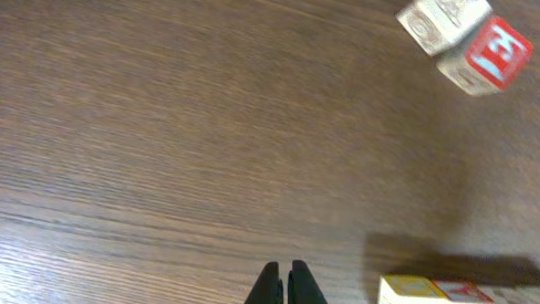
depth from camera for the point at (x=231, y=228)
Approx. 223 mm.
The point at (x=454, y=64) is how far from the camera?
Approx. 200 mm.
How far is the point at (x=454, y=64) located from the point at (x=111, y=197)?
Approx. 217 mm.
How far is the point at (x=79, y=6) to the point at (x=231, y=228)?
Approx. 159 mm.
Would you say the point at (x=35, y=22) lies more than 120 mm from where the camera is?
Yes.
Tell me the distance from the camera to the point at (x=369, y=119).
Approx. 220 mm.
